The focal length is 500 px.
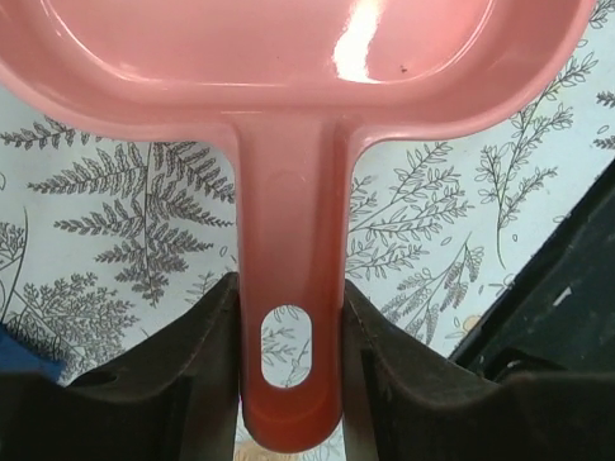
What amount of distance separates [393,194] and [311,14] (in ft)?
0.34

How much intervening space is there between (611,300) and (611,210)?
5.6 cm

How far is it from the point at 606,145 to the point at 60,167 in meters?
0.22

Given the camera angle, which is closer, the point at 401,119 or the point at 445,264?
the point at 401,119

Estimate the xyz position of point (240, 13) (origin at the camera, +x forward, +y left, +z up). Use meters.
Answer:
(0.118, 0.016, 0.052)

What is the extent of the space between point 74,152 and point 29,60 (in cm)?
7.8

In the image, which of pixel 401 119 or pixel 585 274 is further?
pixel 585 274

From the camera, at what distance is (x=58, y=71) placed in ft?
0.37

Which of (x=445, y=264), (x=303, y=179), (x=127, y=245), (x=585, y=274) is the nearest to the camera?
(x=303, y=179)

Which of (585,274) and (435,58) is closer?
(435,58)

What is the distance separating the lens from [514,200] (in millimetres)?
221

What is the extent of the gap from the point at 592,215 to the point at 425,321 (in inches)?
3.69

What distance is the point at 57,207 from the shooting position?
188mm

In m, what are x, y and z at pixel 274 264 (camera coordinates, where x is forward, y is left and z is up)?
(0.114, 0.008, -0.008)

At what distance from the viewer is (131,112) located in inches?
4.39

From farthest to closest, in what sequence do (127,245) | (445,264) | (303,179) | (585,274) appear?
(585,274) → (445,264) → (127,245) → (303,179)

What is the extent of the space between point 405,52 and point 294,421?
0.10 metres

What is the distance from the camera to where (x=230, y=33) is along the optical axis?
119 millimetres

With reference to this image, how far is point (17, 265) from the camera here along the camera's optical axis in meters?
0.20

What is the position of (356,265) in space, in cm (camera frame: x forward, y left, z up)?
(22.4, -2.2, -1.6)

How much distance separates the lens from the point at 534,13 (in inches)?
4.57

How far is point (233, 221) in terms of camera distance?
20.4 cm

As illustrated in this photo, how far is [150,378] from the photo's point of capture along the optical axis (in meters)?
0.07
